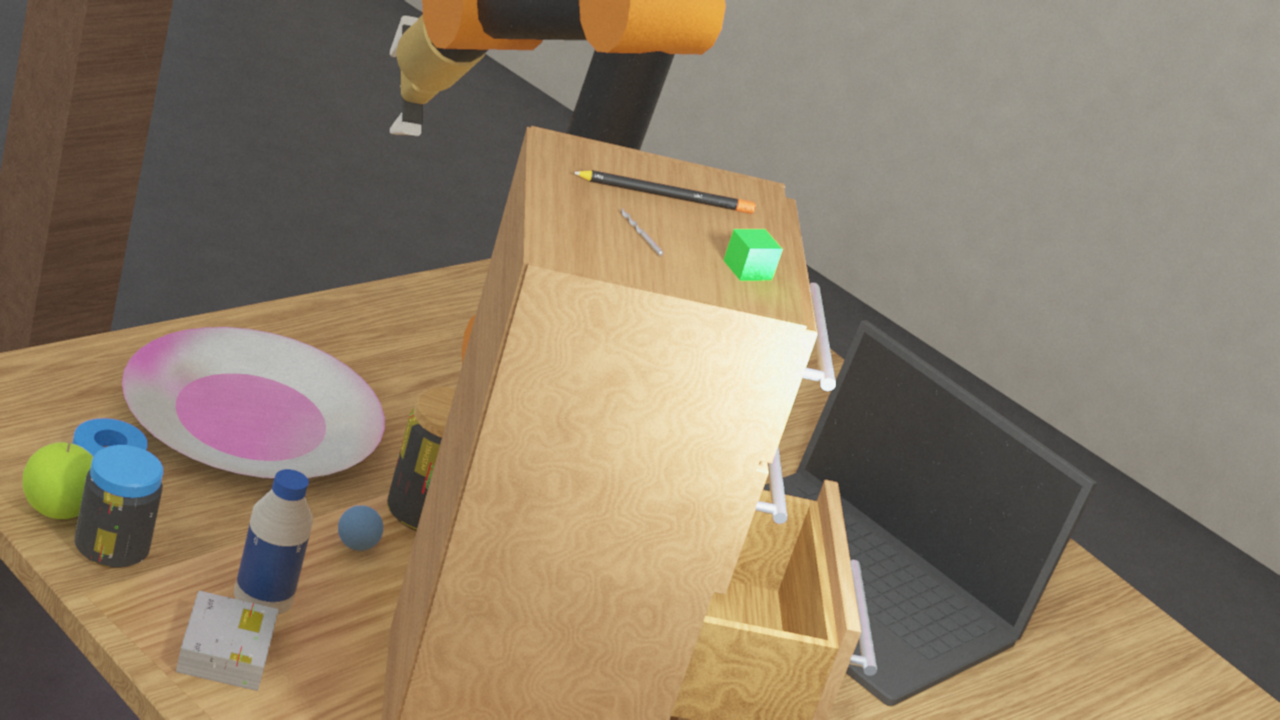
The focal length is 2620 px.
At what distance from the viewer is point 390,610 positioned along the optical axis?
2.399 metres

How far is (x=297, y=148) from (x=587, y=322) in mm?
3239

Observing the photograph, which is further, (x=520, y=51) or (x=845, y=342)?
(x=520, y=51)

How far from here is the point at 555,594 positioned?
6.813 feet

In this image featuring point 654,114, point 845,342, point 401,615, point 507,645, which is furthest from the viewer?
point 654,114

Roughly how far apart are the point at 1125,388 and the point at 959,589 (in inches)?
89.48

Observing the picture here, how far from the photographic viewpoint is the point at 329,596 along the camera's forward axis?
239.3 centimetres

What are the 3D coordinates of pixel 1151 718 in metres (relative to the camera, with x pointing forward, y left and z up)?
(2.576, -0.503, -0.352)

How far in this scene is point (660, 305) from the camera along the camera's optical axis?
6.366 feet

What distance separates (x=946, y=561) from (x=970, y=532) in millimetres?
44

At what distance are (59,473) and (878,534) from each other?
0.849 meters

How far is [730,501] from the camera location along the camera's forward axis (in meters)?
2.034

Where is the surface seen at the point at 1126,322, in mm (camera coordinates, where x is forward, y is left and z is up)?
(4804, -892, 69)

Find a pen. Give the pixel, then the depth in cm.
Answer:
[668,191], 206.6 cm

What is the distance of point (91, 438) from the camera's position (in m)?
2.469

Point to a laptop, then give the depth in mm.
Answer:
[936,514], 2655 mm

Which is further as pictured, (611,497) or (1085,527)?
(1085,527)

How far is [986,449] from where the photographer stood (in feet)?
8.550

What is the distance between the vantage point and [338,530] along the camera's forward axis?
2450mm
